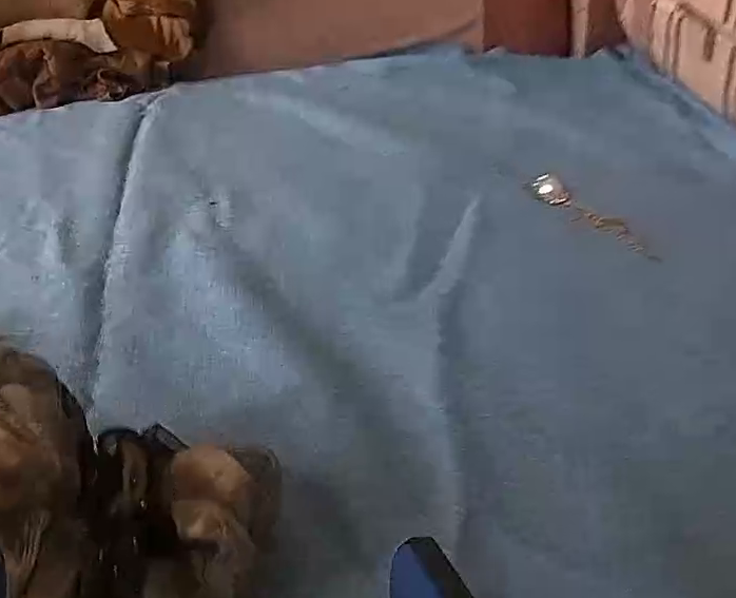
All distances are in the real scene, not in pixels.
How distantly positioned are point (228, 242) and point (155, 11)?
279 millimetres

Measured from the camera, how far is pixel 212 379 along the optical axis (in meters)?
0.241

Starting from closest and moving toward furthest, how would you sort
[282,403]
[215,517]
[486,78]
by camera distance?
1. [215,517]
2. [282,403]
3. [486,78]

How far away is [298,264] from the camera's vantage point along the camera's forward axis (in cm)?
29.8

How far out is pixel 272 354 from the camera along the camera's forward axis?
0.252 m

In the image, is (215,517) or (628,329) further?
(628,329)

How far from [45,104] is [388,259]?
350 mm

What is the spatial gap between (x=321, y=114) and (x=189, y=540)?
13.36 inches

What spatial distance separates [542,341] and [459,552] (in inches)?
4.16

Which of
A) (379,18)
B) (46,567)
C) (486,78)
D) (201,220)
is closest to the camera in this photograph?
(46,567)

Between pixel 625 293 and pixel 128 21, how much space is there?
1.358 ft

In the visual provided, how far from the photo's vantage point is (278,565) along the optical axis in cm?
18.2

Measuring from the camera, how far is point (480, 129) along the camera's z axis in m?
0.417

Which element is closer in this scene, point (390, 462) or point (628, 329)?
point (390, 462)

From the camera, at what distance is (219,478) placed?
160 millimetres

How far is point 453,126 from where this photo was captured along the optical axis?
1.374 feet

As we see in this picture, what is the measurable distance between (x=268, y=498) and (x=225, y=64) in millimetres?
437

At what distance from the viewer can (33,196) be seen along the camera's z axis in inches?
13.56

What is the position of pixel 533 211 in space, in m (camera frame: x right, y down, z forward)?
(0.090, -0.047, 0.342)

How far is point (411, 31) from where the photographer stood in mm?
542

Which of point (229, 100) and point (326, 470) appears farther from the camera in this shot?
point (229, 100)

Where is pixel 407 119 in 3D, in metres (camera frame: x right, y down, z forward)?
(0.030, -0.118, 0.422)

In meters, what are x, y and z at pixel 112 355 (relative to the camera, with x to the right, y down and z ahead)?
(-0.104, 0.023, 0.249)
